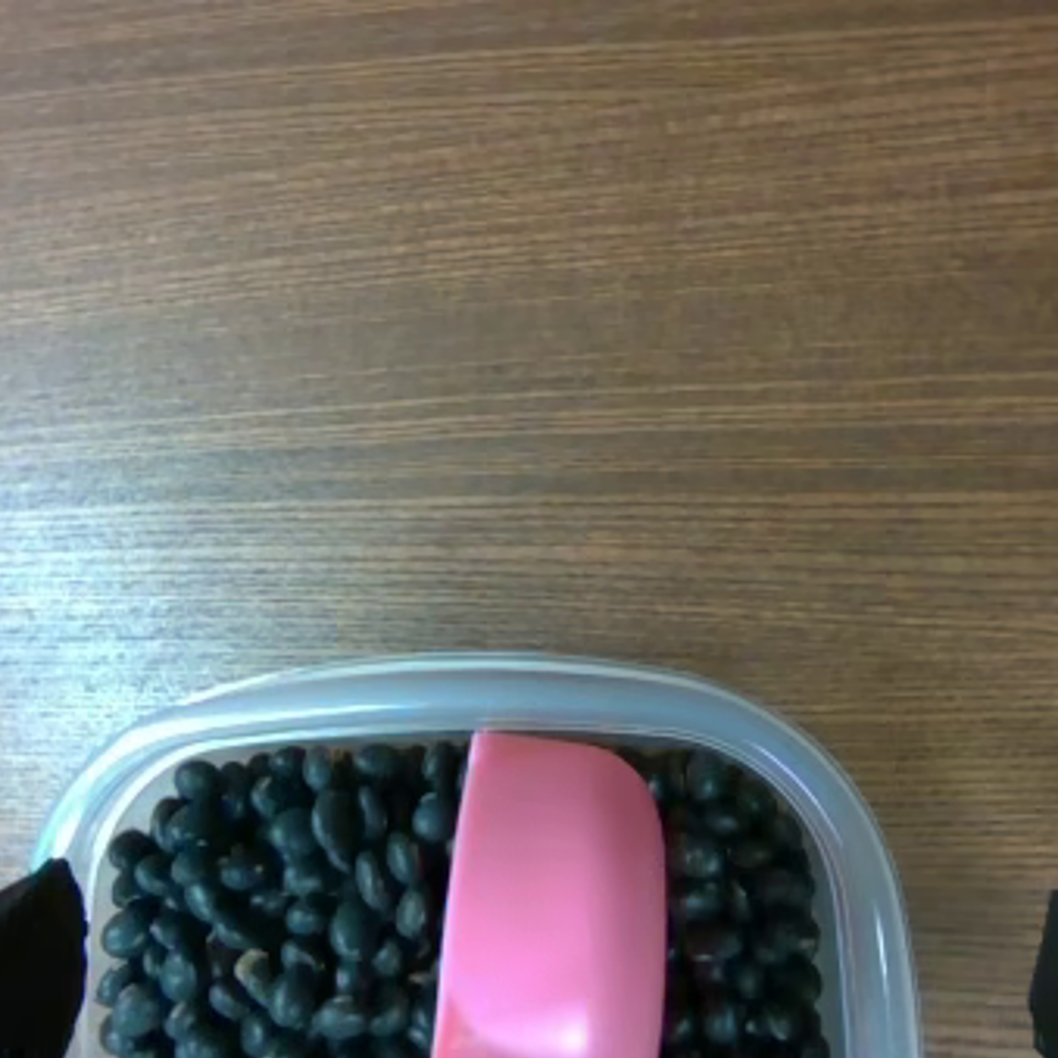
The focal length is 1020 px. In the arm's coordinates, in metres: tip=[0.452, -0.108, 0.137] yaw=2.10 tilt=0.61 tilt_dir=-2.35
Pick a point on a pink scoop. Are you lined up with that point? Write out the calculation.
Pink scoop: at (547, 1018)
Going straight down, the gripper lands at: (655, 841)
Error right in the image ≈ -0.015 m
Error up in the image ≈ -0.025 m
Image right, in the arm's axes = (cos(yaw), sin(yaw)) = (cos(2.10), sin(2.10)) = (-0.505, 0.863)
Image up, in the arm's axes = (-sin(yaw), cos(yaw)) = (-0.863, -0.505)
Move = error right × image right + error up × image up = -0.015 × (-0.505, 0.863) + (-0.025) × (-0.863, -0.505) = (0.029, 0.000) m
Goal = tip + move = (0.452, -0.108) + (0.029, 0.000) = (0.481, -0.108) m
Length of the move = √(0.029² + 0.000²) = 0.029 m
Lined up (within 0.02 m)? 0.029 ≥ 0.02, so no
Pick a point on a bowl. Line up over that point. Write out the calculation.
Bowl: at (422, 697)
Going straight down, the gripper lands at: (655, 841)
Error right in the image ≈ -0.042 m
Error up in the image ≈ 0.023 m
Image right, in the arm's axes = (cos(yaw), sin(yaw)) = (cos(2.10), sin(2.10)) = (-0.505, 0.863)
Image up, in the arm's axes = (-sin(yaw), cos(yaw)) = (-0.863, -0.505)
Move = error right × image right + error up × image up = -0.042 × (-0.505, 0.863) + 0.023 × (-0.863, -0.505) = (0.001, -0.048) m
Goal = tip + move = (0.452, -0.108) + (0.001, -0.048) = (0.453, -0.156) m
Length of the move = √(0.001² + (-0.048)²) = 0.048 m
Lined up before moving (within 0.02 m)? 0.048 ≥ 0.02, so no
